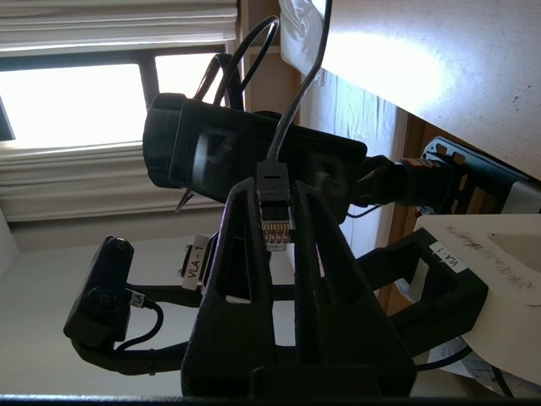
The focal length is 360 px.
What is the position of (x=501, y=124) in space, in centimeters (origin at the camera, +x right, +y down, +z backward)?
(26.4, -9.0, -43.1)

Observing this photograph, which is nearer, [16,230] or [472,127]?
[472,127]

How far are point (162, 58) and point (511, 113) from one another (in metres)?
2.660

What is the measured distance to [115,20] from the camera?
2.324 metres

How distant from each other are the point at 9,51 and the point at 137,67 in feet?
2.730

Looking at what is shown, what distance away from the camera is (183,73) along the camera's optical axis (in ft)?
8.851

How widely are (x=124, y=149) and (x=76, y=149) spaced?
363mm

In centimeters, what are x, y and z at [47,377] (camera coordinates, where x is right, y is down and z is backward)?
(-127.0, 99.7, -196.0)

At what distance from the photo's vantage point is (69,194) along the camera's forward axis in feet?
9.273

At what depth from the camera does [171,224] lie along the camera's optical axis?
10.128 feet

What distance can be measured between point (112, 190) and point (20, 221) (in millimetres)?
854

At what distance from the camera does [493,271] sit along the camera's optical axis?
25.7 centimetres

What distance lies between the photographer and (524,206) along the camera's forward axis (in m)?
0.446

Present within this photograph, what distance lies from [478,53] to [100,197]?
2.938 metres

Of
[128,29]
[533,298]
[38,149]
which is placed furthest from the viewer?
[38,149]

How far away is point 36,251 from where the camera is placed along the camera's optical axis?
9.744ft

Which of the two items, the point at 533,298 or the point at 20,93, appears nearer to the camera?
the point at 533,298

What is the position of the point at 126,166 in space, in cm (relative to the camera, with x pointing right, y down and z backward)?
(-114.2, -28.8, -280.4)

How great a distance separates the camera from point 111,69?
2.612m

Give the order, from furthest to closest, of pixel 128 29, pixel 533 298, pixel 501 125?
pixel 128 29, pixel 501 125, pixel 533 298

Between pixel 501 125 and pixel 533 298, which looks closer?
pixel 533 298

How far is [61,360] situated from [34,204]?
1365 millimetres

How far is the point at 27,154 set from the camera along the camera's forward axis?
2.625 metres
